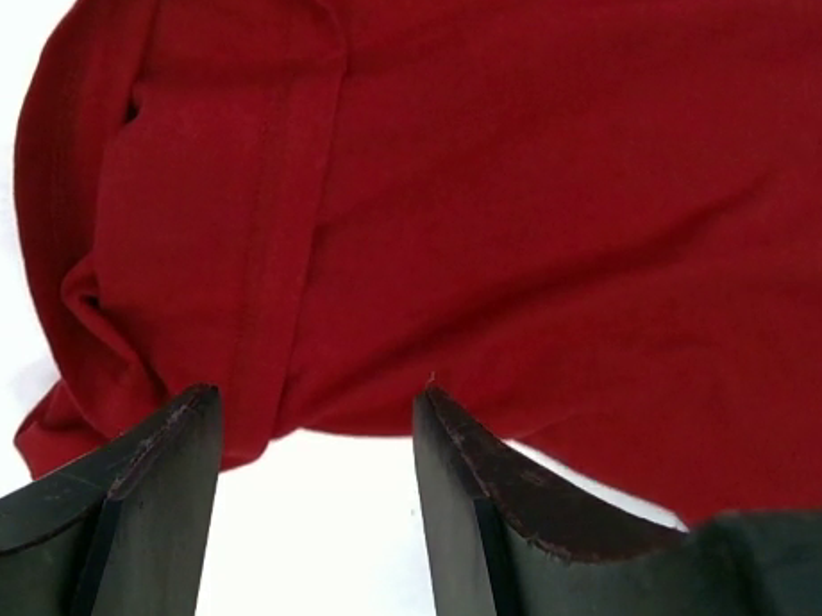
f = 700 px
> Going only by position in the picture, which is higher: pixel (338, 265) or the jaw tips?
pixel (338, 265)
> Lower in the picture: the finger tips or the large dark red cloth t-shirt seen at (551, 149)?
the finger tips
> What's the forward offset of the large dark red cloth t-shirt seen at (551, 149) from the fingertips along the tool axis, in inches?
around 4.9 inches
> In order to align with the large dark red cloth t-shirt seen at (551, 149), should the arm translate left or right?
right
